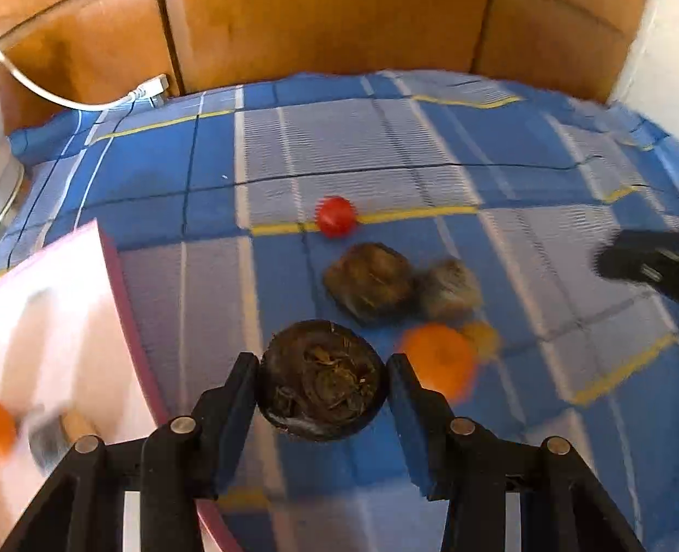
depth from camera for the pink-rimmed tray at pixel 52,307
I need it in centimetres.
15.9

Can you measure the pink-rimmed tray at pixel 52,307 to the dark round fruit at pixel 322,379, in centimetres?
19.4

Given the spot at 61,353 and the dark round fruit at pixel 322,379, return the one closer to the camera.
dark round fruit at pixel 322,379

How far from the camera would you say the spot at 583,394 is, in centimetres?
16.2

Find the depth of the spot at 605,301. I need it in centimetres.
20.1

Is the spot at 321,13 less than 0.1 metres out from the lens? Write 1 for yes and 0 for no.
0

